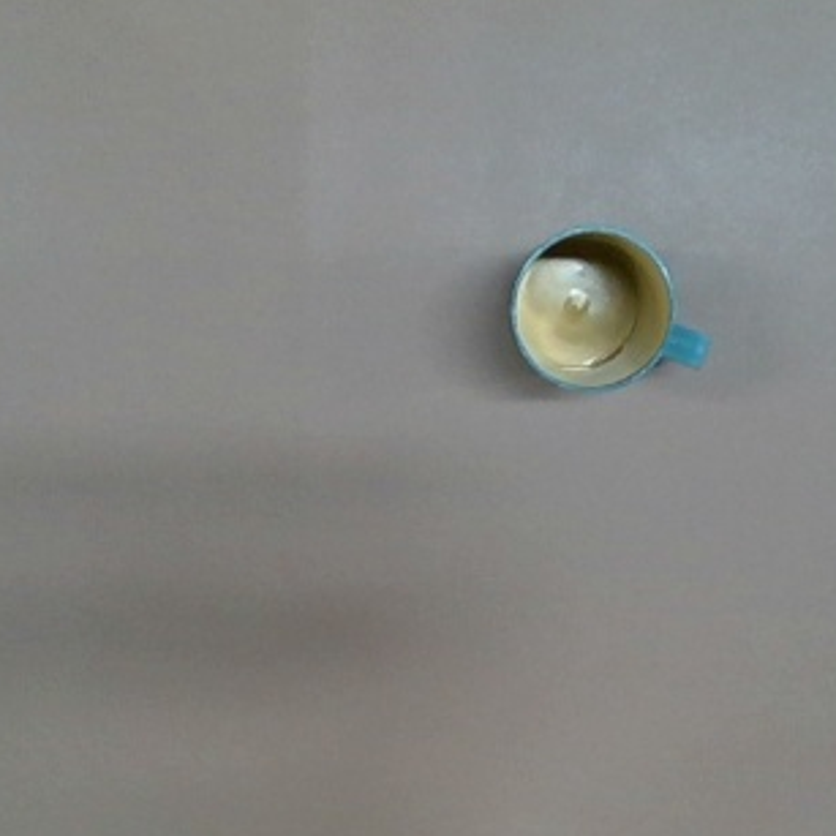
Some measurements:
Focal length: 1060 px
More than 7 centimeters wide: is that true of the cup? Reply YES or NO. YES
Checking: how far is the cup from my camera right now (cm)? The camera is separated from the cup by 61.7 centimeters.
